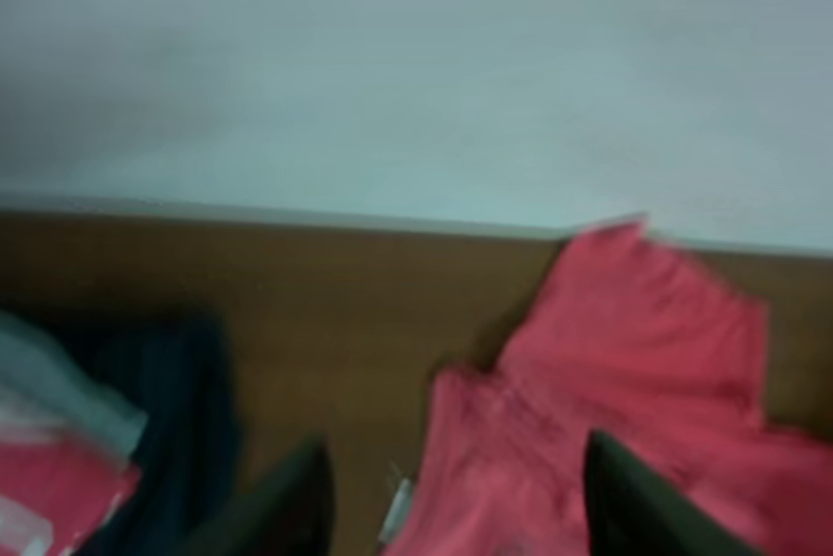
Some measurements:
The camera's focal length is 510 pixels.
If the gripper moves 320 millimeters in the direction it points, is it still short of the thin grey garment seen at column 14, row 354, or not? Write 1 for yes and 0 for no.
0
Please say if the thin grey garment seen at column 14, row 354 is on the left or right of the tool.
left
